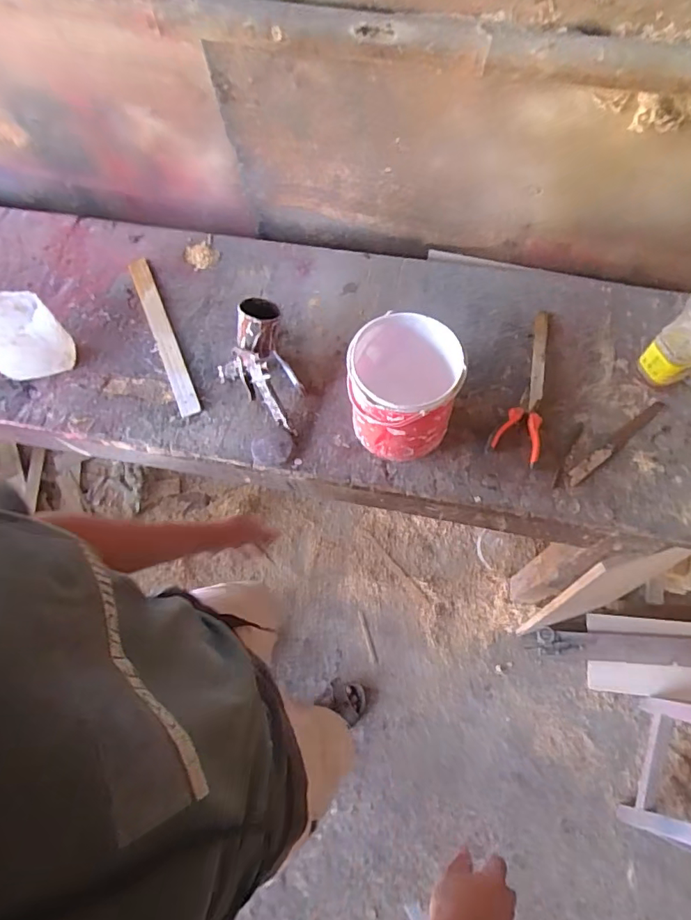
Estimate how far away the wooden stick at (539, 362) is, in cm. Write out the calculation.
Opposite edges: (542, 312), (533, 410)
Actual size parallel to the image plane: about 19.2 cm
Size in the image = sqrt((542 - 533)^2 + (410 - 312)^2) = 98 px
Focal length: about 500 px
Depth = focal length * actual size / size in the image = 500 * 19.2 / 98 = 98.0 cm
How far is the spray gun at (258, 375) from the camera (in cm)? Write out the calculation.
Opposite edges: (249, 297), (292, 434)
Actual size parallel to the image plane: about 26.7 cm
Size in the image = sqrt((292 - 249)^2 + (434 - 297)^2) = 144 px
Depth = focal length * actual size / size in the image = 500 * 26.7 / 144 = 92.7 cm
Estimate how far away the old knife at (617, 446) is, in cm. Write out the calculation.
Opposite edges: (566, 484), (664, 403)
Actual size parallel to the image plane: about 22.9 cm
Size in the image = sqrt((664 - 566)^2 + (484 - 403)^2) = 127 px
Depth = focal length * actual size / size in the image = 500 * 22.9 / 127 = 90.2 cm
